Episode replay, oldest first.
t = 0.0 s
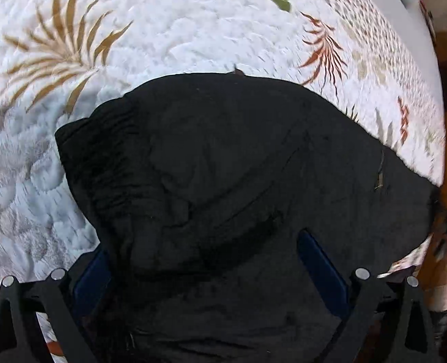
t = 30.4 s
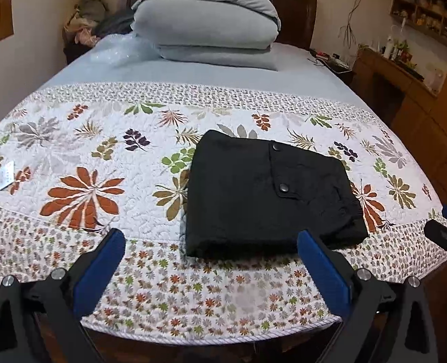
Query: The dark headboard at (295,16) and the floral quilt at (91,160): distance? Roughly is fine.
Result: 216cm
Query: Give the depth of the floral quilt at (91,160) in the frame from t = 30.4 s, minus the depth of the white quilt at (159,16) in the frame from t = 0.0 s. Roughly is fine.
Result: 31cm
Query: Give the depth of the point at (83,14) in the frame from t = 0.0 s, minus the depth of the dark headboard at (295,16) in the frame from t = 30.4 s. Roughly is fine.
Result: -142cm
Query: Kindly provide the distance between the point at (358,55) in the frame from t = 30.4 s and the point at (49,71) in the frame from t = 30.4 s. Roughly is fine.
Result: 329cm
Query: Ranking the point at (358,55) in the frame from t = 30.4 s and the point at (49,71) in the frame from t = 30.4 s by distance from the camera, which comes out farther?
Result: the point at (358,55) in the frame from t = 30.4 s
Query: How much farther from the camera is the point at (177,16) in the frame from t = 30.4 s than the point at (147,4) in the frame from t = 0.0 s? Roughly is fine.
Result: 64cm
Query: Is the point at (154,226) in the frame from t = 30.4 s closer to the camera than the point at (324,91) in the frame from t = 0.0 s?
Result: no
